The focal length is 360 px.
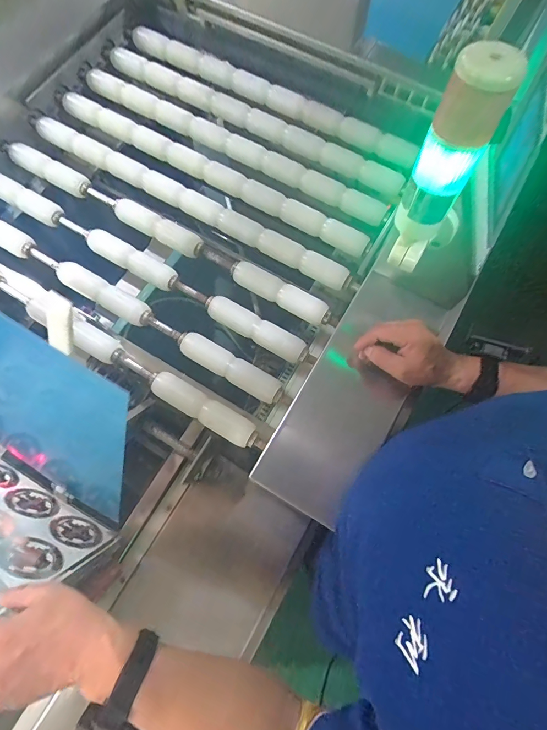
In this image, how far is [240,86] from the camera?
0.783m

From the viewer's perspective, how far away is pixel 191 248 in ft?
2.191

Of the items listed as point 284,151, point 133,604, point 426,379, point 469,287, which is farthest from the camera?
point 284,151

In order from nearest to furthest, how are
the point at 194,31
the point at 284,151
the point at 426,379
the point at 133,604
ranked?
1. the point at 426,379
2. the point at 133,604
3. the point at 284,151
4. the point at 194,31

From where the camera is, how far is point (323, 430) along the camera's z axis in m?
1.041

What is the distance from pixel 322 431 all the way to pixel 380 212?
59.9cm

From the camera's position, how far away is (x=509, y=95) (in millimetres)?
256

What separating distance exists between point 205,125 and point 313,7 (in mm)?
277

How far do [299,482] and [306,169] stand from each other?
81.7 centimetres

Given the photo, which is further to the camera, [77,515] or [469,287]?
[77,515]

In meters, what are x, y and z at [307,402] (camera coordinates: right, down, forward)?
(0.096, 0.104, 1.016)

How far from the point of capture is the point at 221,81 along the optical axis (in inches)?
31.50

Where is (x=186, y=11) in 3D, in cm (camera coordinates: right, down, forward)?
(-20.6, -83.8, 86.0)

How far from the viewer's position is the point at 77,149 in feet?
2.372

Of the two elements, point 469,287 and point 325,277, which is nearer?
point 469,287

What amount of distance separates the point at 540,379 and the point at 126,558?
28.97 inches

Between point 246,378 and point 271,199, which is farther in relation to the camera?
point 271,199

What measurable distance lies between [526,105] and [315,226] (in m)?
0.371

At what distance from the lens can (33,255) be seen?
0.653 meters

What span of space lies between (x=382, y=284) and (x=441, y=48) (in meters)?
0.653

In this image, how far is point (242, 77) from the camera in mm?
762

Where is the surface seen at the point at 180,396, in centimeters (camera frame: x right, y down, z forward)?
(-14.8, 5.0, 57.7)

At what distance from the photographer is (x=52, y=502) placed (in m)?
0.670
